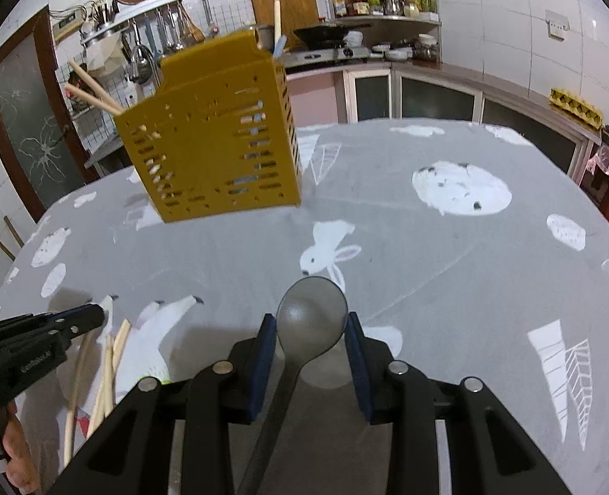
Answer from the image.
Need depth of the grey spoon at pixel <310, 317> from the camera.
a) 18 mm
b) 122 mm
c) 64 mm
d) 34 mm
b

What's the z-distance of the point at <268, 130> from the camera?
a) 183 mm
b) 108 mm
a

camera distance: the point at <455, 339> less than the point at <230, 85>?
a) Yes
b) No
a

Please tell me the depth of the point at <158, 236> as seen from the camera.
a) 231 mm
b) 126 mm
a

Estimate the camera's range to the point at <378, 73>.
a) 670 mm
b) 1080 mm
b

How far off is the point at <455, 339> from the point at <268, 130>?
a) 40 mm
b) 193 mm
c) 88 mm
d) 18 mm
b

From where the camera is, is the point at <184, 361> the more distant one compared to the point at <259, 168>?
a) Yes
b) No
b

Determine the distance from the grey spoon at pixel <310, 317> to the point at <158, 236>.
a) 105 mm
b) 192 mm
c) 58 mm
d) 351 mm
b

